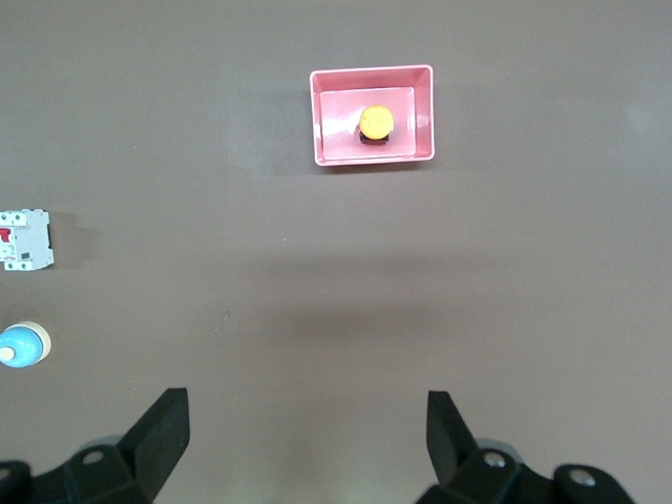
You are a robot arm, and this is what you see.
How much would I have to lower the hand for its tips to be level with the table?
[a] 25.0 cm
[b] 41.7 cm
b
